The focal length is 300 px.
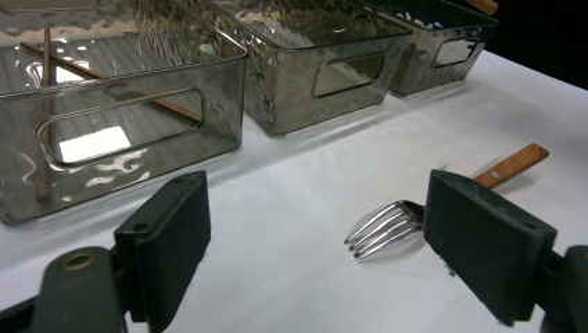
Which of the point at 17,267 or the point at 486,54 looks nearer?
the point at 17,267

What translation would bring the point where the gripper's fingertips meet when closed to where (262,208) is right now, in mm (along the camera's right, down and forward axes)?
(-30, 20, 84)

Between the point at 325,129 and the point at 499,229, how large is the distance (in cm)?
21.2

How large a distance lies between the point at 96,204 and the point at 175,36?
0.563ft

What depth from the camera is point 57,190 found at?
0.533ft

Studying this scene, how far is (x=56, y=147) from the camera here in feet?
0.682

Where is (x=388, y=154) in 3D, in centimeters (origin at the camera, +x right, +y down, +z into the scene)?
(8.3, -1.0, 26.2)

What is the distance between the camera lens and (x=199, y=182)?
3.52 inches

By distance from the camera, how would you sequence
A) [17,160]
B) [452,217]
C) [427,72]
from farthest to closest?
[427,72] > [17,160] > [452,217]

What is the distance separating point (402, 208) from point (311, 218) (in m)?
0.059

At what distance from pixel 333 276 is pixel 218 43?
17.6 centimetres

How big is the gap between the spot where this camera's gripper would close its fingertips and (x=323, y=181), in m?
0.113

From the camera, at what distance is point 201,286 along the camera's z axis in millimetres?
154

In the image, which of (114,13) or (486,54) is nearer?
(114,13)

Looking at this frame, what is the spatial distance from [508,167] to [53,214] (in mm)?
318

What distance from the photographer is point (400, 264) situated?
7.13 inches

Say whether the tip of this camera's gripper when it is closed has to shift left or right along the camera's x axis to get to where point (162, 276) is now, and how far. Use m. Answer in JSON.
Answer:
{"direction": "left", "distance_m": 0.038}

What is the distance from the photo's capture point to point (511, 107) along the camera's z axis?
37.2 cm

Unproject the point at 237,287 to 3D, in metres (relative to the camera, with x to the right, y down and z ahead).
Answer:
(-0.029, 0.063, 0.156)

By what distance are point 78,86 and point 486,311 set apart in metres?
0.240

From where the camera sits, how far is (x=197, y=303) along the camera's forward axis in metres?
0.148

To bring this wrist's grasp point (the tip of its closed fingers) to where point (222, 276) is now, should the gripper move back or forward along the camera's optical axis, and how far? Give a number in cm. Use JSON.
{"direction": "forward", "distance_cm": 4.6}

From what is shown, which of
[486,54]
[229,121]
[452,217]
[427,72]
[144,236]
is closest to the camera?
[144,236]

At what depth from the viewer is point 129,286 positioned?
6.3cm

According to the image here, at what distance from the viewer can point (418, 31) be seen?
0.297m

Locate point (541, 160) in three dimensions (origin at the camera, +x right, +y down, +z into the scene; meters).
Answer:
(0.205, -0.005, 0.246)
